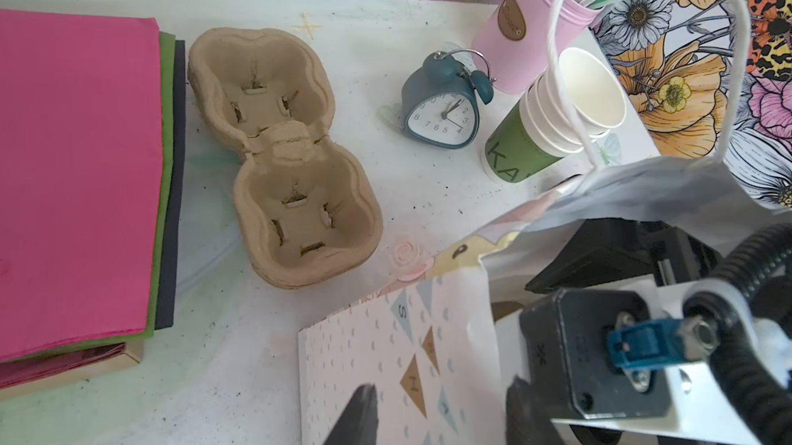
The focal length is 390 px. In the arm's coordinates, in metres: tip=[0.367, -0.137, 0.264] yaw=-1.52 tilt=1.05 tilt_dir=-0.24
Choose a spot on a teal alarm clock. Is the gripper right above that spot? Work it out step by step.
Teal alarm clock: pixel (440, 115)
Where the gripper would land: (402, 411)
Error right in the image ~ 0.101 m
Error up in the image ~ 0.265 m
Image right, in the arm's axes = (cos(yaw), sin(yaw)) = (cos(-1.52), sin(-1.52)) = (0.051, -0.999)
Image up, in the arm's axes = (-sin(yaw), cos(yaw)) = (0.999, 0.051)
Move = error right * image right + error up * image up = 0.101 * (0.051, -0.999) + 0.265 * (0.999, 0.051) = (0.270, -0.087) m
Goal = tip + move = (0.367, -0.137) + (0.270, -0.087) = (0.637, -0.224) m
Distance to move = sqrt(0.270**2 + (-0.087)**2) = 0.284 m
Lined up (within 0.02 m)? 0.284 >= 0.02, so no
